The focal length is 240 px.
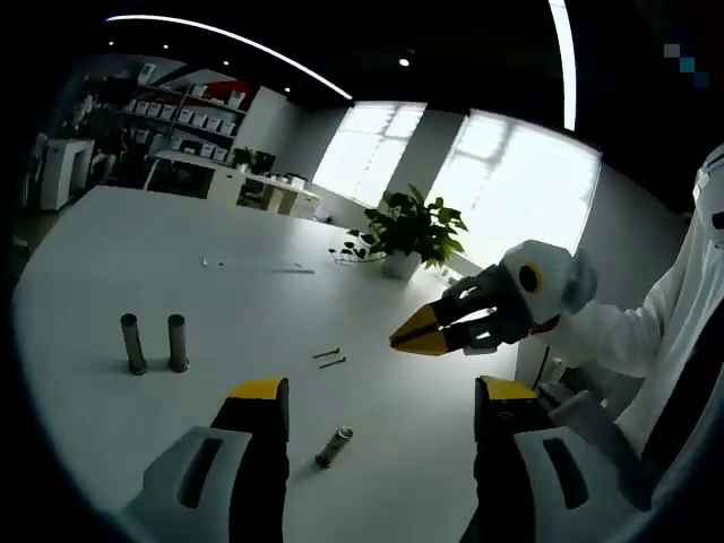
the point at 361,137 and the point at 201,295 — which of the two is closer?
the point at 201,295

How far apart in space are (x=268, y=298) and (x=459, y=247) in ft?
2.24

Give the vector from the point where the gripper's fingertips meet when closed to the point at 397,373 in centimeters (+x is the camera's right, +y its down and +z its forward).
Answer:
(3.1, 10.2, 26.3)

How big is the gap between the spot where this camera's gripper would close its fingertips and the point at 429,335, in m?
0.10

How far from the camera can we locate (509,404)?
7.3cm

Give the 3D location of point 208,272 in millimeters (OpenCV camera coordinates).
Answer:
(-320, -11, 375)

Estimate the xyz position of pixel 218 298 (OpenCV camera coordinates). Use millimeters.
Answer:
(-259, 33, 330)

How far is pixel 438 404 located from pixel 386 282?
1.751ft

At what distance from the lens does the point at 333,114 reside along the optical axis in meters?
4.05

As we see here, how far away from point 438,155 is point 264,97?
14.066 feet

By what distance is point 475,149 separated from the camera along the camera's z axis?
238.1 centimetres

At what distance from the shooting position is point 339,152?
383.0 centimetres

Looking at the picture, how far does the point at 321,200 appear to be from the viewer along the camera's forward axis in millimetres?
3941

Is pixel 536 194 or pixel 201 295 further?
pixel 536 194

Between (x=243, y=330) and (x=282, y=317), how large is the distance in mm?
84

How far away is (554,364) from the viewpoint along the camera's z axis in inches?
57.41

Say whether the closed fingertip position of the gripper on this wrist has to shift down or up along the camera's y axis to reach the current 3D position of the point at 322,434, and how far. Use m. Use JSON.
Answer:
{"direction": "down", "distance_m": 0.109}

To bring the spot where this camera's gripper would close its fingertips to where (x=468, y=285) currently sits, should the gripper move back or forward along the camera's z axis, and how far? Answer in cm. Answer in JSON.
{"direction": "forward", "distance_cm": 10.8}

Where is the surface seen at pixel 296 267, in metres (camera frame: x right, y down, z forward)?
(-0.207, -0.026, 0.598)

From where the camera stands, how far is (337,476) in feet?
0.56

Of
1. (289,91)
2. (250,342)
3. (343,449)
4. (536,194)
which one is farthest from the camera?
(289,91)

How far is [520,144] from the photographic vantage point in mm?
2051

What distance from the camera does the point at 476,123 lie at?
2.35m

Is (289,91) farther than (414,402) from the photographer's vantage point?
Yes

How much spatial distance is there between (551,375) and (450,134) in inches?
111.54

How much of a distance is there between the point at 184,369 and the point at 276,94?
6.07 meters

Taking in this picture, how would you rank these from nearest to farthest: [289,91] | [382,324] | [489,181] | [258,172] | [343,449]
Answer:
[343,449]
[382,324]
[489,181]
[258,172]
[289,91]
